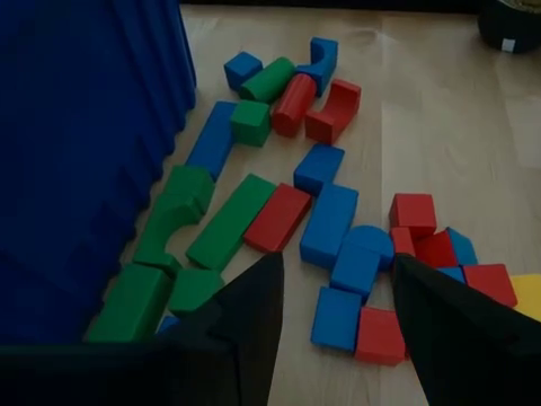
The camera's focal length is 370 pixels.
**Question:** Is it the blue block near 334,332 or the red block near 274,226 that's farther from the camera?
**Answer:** Looks like the red block.

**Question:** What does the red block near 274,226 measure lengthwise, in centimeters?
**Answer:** Approximately 6.1 centimeters.

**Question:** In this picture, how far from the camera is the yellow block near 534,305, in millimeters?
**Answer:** About 255 millimeters from the camera.

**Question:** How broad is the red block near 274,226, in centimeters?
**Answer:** About 3.3 centimeters, judging by the image.

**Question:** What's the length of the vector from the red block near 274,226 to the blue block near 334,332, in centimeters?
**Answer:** About 9.6 centimeters, straight-line.

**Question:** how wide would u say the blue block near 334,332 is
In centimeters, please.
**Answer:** Somewhere near 2.9 centimeters.

